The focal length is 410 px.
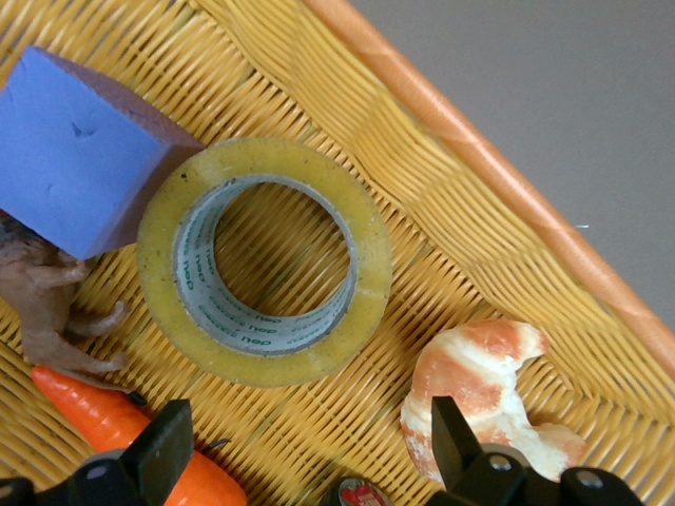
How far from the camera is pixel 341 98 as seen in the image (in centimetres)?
17.6

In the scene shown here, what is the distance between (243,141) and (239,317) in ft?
0.30

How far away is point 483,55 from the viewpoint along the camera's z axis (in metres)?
0.21

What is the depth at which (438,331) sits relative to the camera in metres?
0.23

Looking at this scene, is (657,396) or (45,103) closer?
(45,103)

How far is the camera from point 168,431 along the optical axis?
0.418ft

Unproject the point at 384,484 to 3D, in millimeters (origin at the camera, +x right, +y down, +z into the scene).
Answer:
(27, 139, 245)

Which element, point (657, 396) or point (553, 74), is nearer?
point (657, 396)

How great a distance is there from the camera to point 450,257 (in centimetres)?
22.1

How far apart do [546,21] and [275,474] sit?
11.73 inches

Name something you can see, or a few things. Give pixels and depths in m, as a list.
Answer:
- croissant [479,395]: 0.189 m
- purple block [75,148]: 0.160 m
- tape [265,261]: 0.231 m

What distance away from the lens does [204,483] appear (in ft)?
0.73

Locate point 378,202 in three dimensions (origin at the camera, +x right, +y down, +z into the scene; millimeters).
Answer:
(21, -28, 222)

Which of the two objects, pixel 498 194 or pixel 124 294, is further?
pixel 124 294

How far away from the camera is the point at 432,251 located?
0.735 ft

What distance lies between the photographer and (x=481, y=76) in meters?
0.21

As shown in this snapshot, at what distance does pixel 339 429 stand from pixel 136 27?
0.24m

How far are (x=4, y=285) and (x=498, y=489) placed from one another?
234 millimetres
